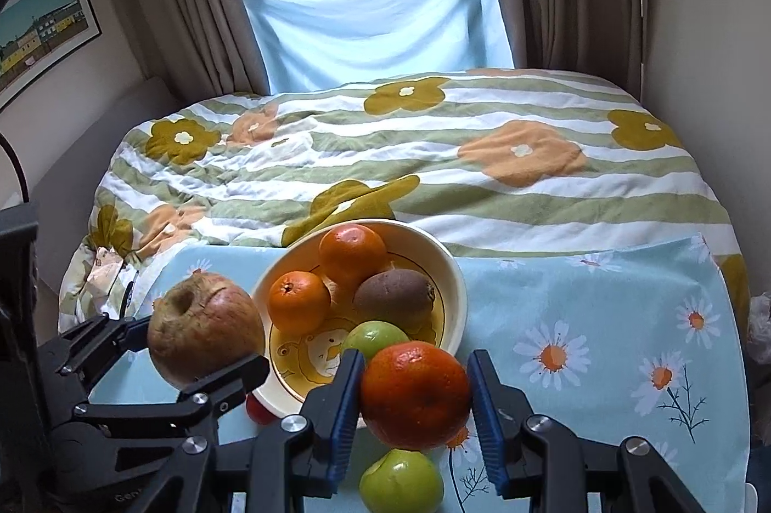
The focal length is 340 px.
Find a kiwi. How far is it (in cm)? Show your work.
Position in the image: (398, 297)
Endpoints: (360, 285), (432, 308)
Apparent size = sqrt((432 - 360)**2 + (308 - 285)**2) = 76 px
Real size ~ 6.1 cm
Depth = focal length * real size / apparent size = 340 * 6.1 / 76 = 27.3 cm
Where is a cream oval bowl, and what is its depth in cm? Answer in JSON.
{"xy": [300, 362], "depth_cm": 27.5}
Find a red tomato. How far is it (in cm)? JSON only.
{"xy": [258, 411], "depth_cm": 23.5}
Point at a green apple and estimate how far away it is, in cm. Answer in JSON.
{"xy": [401, 488], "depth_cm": 16.6}
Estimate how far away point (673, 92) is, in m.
0.743
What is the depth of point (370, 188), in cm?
72.2
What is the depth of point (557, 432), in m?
0.069
